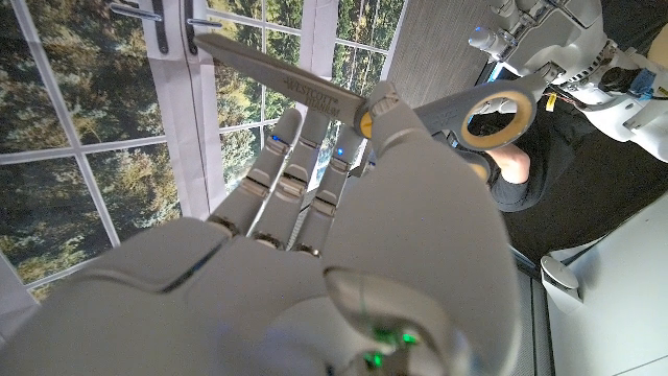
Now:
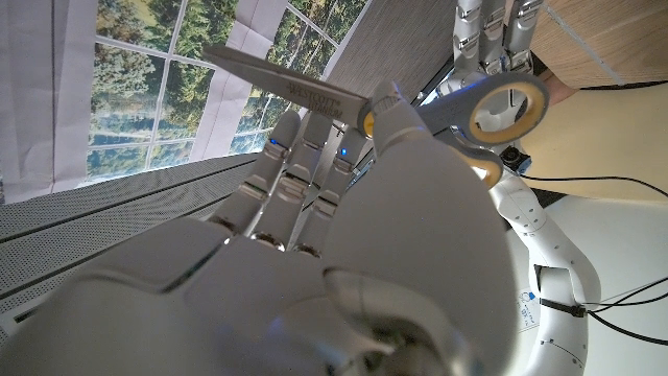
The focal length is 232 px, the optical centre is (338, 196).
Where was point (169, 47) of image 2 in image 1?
[260, 117]
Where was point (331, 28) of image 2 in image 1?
[377, 39]
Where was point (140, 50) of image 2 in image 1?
[244, 127]
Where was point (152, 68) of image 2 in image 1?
[253, 138]
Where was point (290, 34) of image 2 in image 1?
[343, 63]
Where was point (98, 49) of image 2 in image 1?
[222, 138]
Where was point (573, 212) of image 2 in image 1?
out of view
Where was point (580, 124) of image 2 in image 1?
out of view
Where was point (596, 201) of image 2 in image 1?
out of view
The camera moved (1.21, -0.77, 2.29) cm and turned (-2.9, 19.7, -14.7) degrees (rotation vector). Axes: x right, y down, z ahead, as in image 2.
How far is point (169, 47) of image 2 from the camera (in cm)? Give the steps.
In image 1: (260, 117)
Lens distortion: small, but non-square pixels can throw off triangulation
Depth ≈ 45.6 cm
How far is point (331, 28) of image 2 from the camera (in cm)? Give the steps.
In image 1: (377, 39)
Lens distortion: small, but non-square pixels can throw off triangulation
Depth ≈ 84.9 cm
